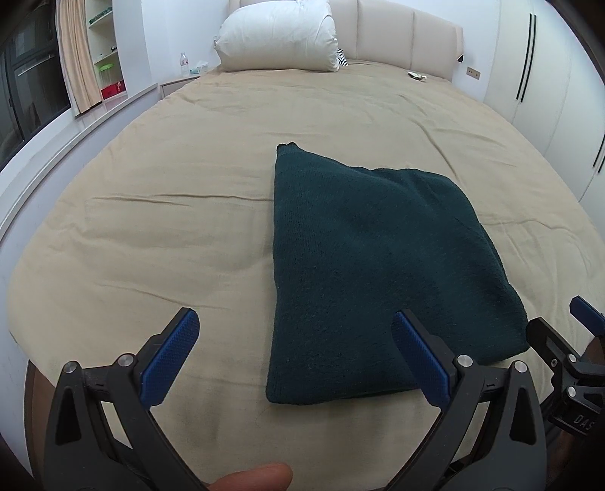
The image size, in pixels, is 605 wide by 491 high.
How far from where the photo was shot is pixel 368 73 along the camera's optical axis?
996 mm

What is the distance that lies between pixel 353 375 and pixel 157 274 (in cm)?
19.9

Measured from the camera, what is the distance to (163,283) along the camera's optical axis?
20.0cm

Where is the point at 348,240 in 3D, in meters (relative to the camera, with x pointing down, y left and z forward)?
(-0.003, -0.041, 0.179)

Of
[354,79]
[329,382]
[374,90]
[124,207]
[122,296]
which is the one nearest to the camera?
[329,382]

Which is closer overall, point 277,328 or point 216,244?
point 277,328

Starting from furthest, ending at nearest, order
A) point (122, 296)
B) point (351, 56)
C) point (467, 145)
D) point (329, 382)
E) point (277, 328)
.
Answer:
point (351, 56), point (467, 145), point (122, 296), point (277, 328), point (329, 382)

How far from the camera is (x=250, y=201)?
0.27 metres

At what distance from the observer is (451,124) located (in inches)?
20.74

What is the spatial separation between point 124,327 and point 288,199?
0.656 feet

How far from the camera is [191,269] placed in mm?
211

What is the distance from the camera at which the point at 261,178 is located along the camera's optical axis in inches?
11.95

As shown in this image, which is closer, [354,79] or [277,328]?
[277,328]

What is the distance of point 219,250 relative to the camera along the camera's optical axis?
22.6cm

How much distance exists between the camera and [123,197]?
0.29 meters

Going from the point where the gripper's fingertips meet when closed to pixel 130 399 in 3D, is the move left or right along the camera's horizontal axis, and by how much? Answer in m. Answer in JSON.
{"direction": "left", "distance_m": 0.047}

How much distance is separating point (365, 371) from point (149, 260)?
22.7 centimetres

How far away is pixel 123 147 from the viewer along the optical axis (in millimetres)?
408

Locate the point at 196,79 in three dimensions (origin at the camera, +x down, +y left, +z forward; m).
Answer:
(-0.793, 0.477, 0.855)

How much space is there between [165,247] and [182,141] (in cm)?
27.3

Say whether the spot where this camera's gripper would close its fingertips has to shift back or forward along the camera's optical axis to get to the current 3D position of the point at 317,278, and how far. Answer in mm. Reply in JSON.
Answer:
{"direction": "forward", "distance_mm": 28}

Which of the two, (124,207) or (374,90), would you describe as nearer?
(124,207)

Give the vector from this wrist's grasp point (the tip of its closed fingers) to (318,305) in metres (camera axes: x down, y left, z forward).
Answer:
(0.005, -0.015, 0.018)

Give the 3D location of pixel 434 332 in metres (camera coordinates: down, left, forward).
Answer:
(0.063, -0.098, 0.136)

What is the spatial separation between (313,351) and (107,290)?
22.0cm

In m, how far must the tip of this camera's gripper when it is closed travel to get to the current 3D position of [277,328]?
0.03

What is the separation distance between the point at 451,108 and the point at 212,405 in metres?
1.10
